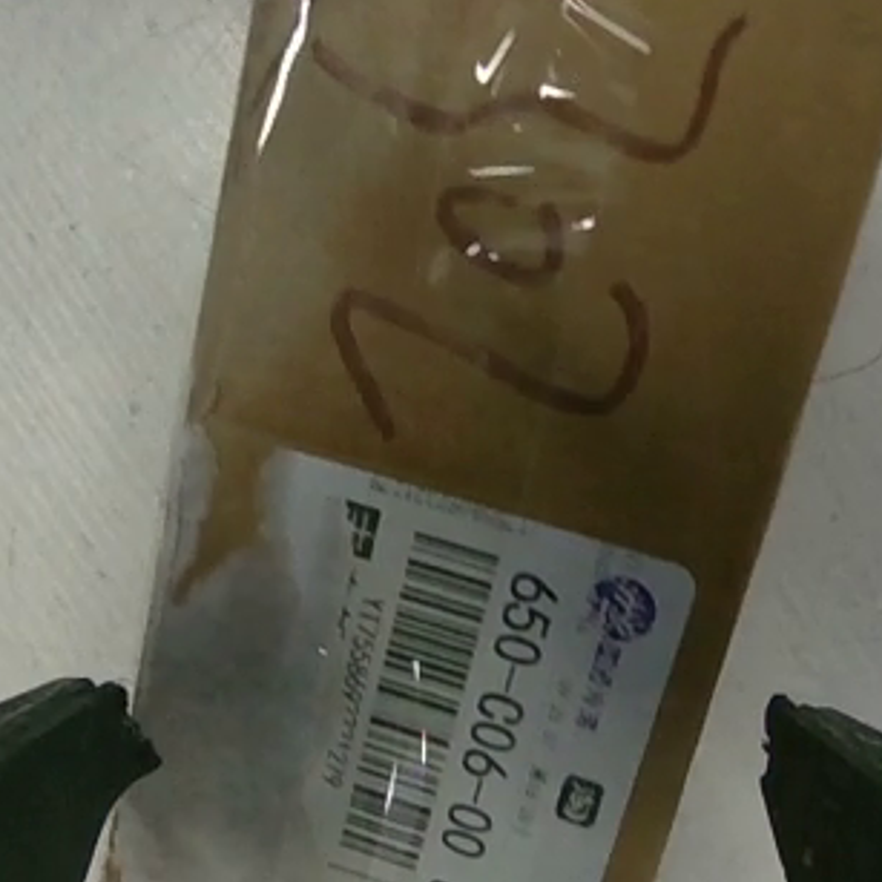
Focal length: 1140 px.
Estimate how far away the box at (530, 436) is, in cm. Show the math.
Actual span: about 6.2 cm
Opposite edges: (193, 376), (775, 481)
Span in pixels = sqrt((775 - 193)^2 + (481 - 376)^2) = 591 px
Depth = focal length * actual span / span in pixels = 1140 * 6.2 / 591 = 12.0 cm
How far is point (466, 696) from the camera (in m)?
0.124
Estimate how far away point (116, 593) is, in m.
0.257
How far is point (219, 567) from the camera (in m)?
0.123
